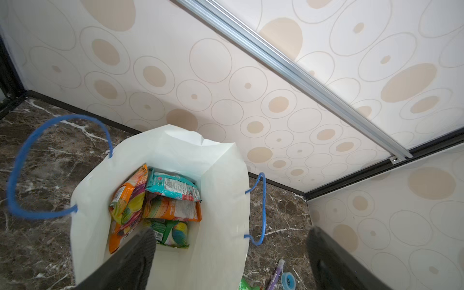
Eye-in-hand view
Q: How far do I need to slide sideways to line up with the teal packet at (173, 186)? No need to be exact.
A: left by 144 mm
Q: Is the green packet at (171, 231) to the gripper's left or to its right?
A: left
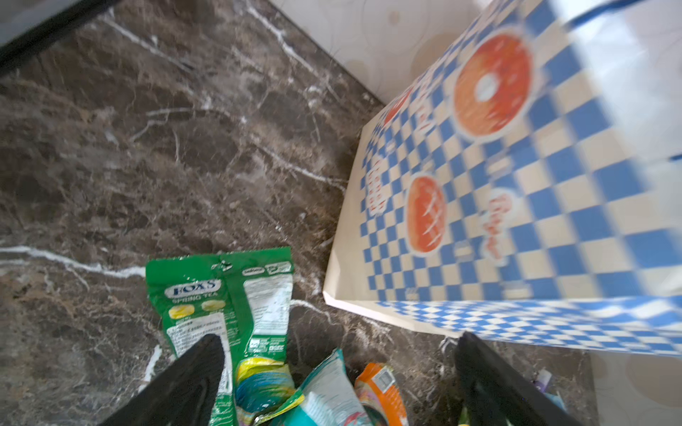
Q: How far do I need to slide sideways to line up with the green packet at (223, 295)? No need to be exact.
A: left by 101 mm
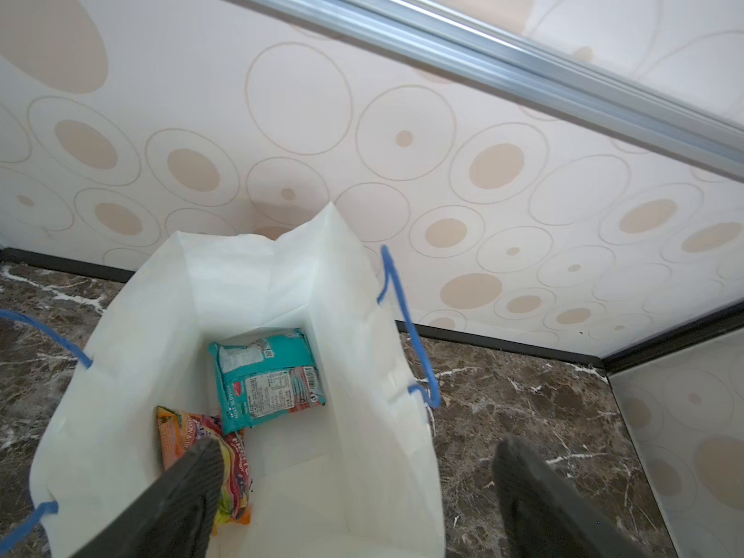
Q: How far do I need to slide sideways to line up with the teal packet? No need to be exact.
A: left by 122 mm
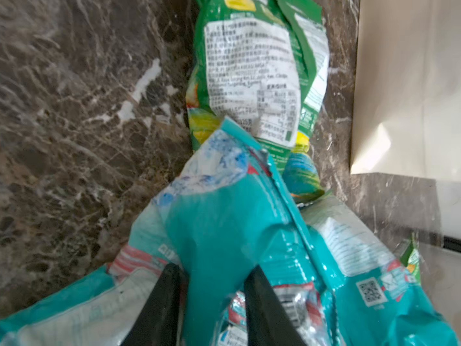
Q: How far do I need to slide sideways to line up with the green packet at (261, 50)? No need to be exact.
A: right by 26 mm
